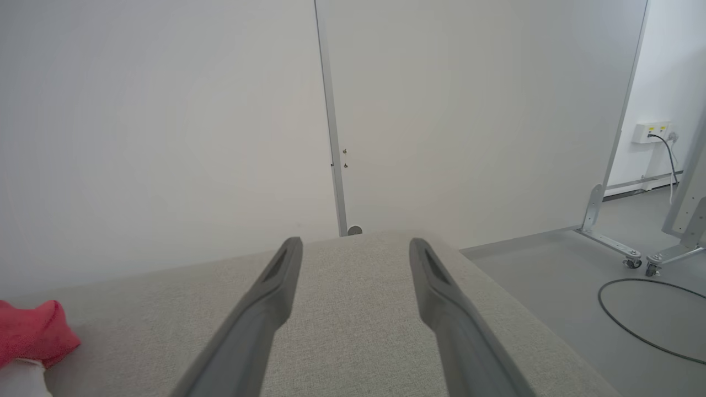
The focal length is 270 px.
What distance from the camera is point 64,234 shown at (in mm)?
557

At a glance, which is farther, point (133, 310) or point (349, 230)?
point (349, 230)

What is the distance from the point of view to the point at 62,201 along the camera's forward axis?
53.5 cm

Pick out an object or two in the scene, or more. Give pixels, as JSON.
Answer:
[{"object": "garment", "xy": [27, 331]}]

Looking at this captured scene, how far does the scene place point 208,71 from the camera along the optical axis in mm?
526

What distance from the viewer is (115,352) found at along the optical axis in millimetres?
285

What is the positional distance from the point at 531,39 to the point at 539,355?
752 mm

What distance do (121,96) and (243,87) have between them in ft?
0.736

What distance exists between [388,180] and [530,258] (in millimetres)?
639

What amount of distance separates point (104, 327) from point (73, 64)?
467 millimetres

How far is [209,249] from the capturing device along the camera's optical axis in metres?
0.650

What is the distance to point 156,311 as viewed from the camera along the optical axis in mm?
343

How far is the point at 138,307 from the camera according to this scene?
354 mm

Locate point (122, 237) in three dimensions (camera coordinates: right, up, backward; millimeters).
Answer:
(-505, -90, -591)

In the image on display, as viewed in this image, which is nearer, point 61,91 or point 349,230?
point 61,91

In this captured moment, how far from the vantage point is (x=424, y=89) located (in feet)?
2.170

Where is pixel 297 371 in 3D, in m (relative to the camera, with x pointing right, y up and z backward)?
(-0.051, -0.166, -0.257)

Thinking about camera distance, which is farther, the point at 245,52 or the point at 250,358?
the point at 245,52
